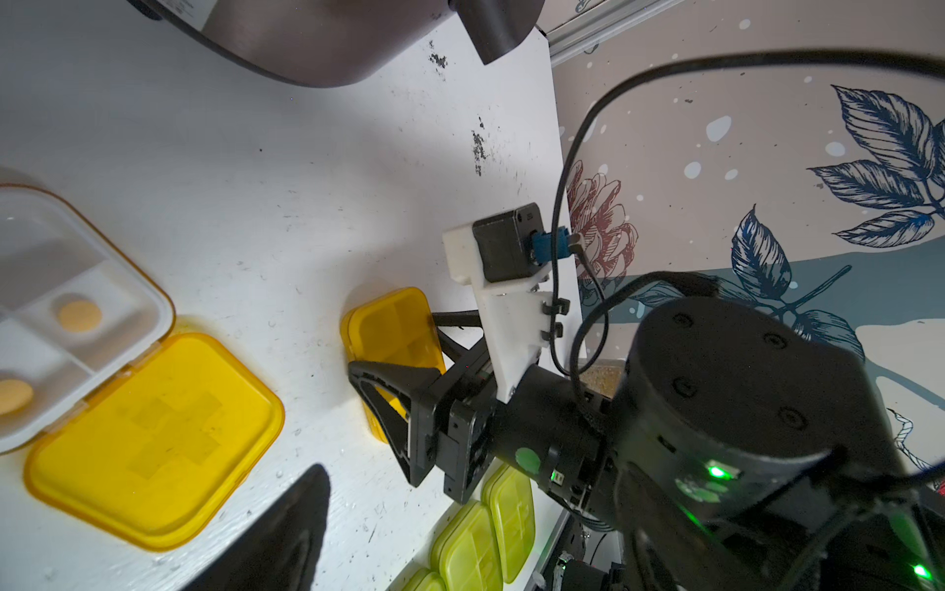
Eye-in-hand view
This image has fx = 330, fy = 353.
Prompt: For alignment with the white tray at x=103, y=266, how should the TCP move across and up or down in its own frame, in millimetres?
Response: Aligning the claw with the white tray at x=103, y=266 in the tool frame takes 145 millimetres to the left and 36 millimetres up.

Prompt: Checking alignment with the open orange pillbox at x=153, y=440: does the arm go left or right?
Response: Easy: left.

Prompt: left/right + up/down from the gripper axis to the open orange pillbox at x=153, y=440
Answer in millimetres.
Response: Go 141 millimetres to the left and 34 millimetres down.

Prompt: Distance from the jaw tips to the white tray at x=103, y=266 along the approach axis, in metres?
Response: Something like 0.058 metres.

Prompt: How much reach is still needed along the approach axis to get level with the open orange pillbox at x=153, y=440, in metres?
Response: It's 0.041 metres.

